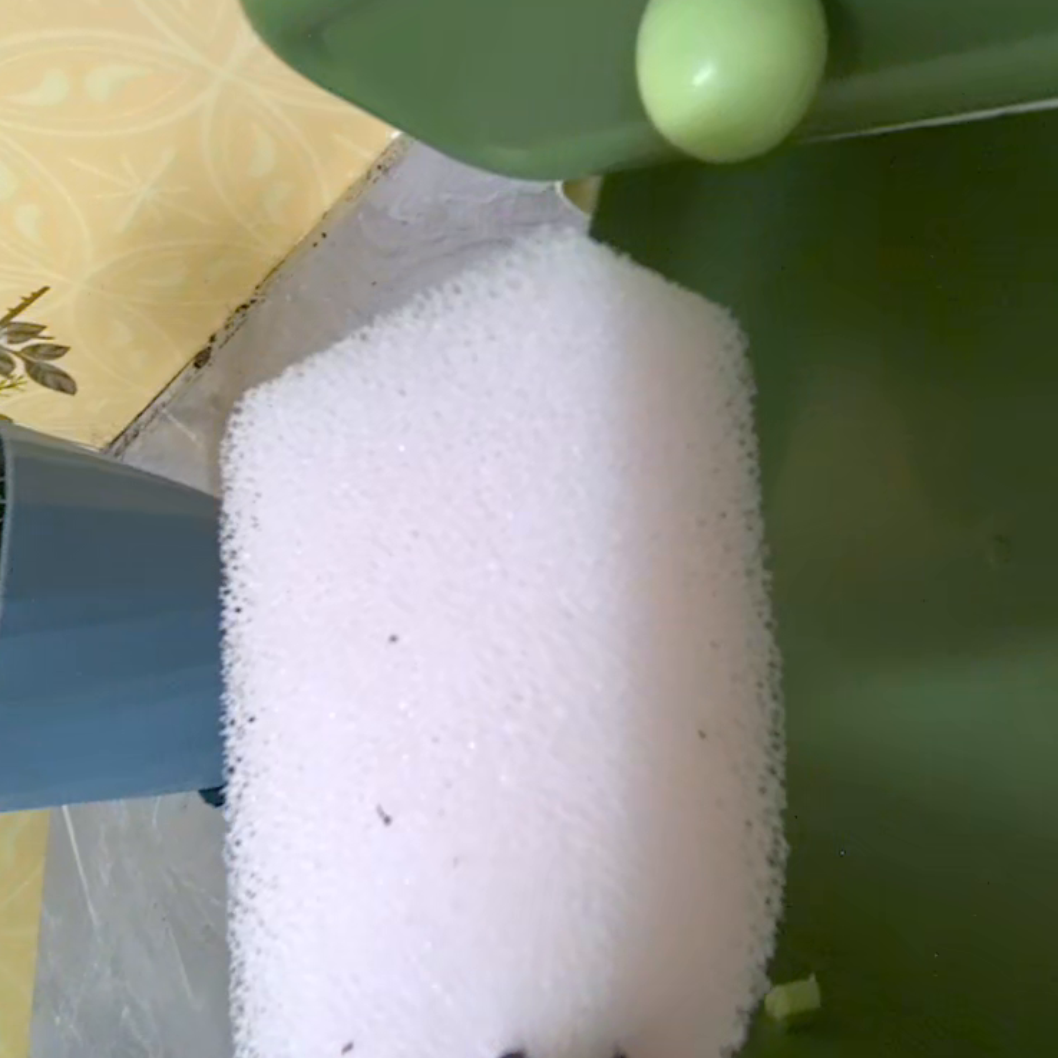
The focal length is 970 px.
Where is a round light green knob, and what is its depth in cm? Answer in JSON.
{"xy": [736, 17], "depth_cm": 11.0}
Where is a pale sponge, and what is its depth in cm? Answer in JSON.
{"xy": [498, 591], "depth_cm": 10.4}
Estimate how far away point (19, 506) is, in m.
0.315
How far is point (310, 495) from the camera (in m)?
0.123
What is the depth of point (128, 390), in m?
0.641
